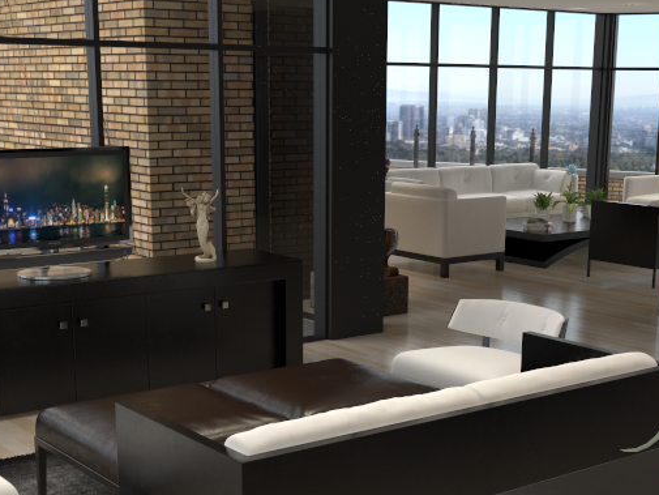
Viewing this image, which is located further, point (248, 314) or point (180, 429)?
point (248, 314)

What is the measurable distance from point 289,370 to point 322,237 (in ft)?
9.47

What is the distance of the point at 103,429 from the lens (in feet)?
15.1

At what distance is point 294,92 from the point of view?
8.06 metres

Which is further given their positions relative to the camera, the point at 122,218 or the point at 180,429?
the point at 122,218

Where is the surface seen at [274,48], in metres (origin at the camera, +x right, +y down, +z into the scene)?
(-0.36, -1.30, 7.86)

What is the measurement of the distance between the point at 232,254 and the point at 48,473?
244 cm

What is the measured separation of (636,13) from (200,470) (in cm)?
1329

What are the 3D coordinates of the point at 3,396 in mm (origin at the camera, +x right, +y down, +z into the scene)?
(-1780, 813, 6284)

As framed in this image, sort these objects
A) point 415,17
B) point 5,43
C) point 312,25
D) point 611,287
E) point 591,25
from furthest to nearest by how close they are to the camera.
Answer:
1. point 591,25
2. point 415,17
3. point 611,287
4. point 312,25
5. point 5,43

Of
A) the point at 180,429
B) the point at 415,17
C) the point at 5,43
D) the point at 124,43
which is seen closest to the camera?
the point at 180,429

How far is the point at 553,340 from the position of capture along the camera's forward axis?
495 centimetres

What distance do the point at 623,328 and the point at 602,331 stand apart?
8.3 inches

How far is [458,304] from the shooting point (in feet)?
20.7

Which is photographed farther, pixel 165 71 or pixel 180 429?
pixel 165 71

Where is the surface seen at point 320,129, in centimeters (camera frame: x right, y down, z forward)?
(-6, -81, 823)

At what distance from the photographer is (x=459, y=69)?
1426 cm

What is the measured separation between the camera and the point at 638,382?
4344 mm

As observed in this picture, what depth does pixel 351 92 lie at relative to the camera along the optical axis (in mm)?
8226

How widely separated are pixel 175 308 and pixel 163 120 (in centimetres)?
132

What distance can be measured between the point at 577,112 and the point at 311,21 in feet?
27.1

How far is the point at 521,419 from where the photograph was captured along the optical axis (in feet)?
13.0

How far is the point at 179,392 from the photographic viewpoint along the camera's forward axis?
5085 millimetres
